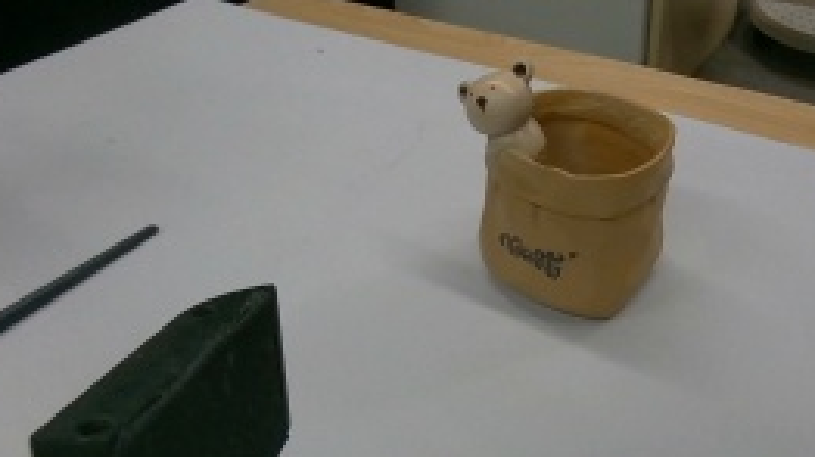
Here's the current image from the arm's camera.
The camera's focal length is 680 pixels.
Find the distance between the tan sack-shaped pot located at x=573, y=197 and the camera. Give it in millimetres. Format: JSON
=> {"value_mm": 261}
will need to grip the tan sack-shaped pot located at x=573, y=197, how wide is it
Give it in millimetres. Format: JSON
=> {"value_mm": 73}
